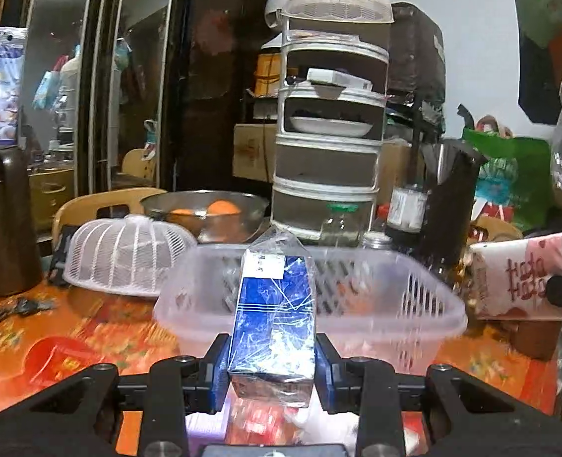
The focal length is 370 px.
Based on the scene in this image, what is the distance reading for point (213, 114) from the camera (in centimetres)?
143.1

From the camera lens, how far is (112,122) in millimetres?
1118

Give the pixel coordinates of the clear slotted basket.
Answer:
(429, 303)

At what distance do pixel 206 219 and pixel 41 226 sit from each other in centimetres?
85.9

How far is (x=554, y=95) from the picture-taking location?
29.32 inches

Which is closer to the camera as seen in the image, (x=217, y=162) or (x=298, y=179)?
(x=298, y=179)

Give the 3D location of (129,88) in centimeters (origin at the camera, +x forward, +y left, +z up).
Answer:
(113.0, 51.5, 49.2)

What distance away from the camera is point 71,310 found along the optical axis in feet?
1.636

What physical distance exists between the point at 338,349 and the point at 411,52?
1.085m

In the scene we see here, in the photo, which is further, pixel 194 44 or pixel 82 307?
pixel 194 44

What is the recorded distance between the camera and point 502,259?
0.196m

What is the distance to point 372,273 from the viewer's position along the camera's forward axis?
46.7 centimetres

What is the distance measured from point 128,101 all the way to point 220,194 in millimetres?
536

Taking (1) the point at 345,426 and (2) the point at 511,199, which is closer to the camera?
(1) the point at 345,426

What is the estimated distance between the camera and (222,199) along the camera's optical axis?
37.66 inches

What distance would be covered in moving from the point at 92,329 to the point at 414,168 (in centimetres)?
104.9

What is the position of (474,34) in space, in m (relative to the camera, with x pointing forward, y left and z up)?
(1.150, -0.754, 0.768)

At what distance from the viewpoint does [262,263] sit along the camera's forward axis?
0.168 metres

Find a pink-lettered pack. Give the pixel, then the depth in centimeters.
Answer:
[518, 278], 18.6 centimeters
